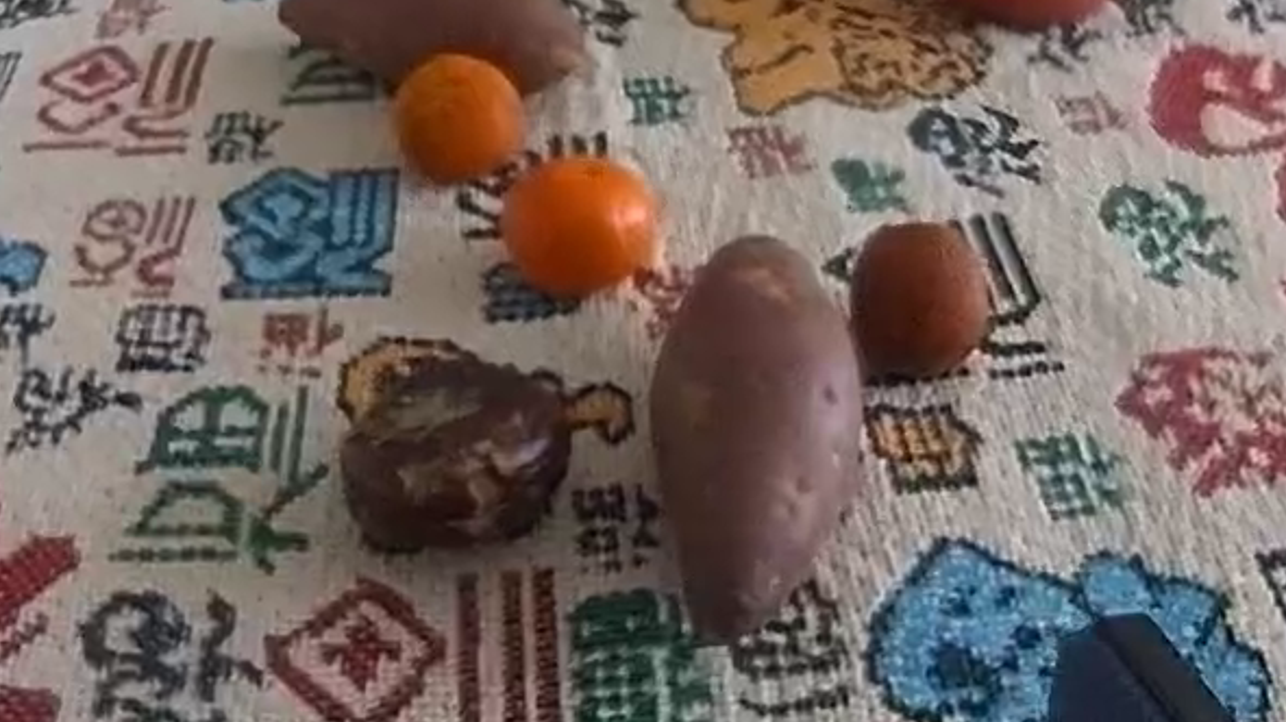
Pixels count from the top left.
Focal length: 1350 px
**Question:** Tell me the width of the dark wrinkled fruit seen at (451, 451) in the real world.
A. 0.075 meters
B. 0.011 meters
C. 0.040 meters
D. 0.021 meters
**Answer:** C. 0.040 meters

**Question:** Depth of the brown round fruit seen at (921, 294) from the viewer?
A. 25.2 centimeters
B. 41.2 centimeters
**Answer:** A. 25.2 centimeters

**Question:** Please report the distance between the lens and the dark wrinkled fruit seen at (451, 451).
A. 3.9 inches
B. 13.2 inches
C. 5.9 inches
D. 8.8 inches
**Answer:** D. 8.8 inches

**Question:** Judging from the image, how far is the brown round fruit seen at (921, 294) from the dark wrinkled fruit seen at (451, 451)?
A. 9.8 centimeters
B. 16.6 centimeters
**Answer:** A. 9.8 centimeters

